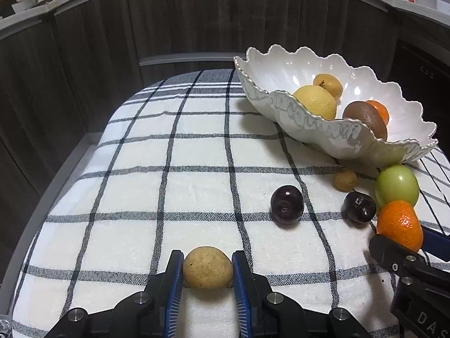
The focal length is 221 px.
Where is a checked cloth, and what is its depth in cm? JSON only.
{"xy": [139, 172], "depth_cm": 20.4}
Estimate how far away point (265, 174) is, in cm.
19.7
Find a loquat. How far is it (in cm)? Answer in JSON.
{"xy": [329, 85], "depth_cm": 25.5}
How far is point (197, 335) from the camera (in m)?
0.113
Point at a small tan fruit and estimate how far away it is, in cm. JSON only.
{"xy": [207, 268], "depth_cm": 10.1}
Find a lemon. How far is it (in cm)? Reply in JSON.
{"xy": [316, 101], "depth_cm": 18.7}
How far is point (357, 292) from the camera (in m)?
0.120
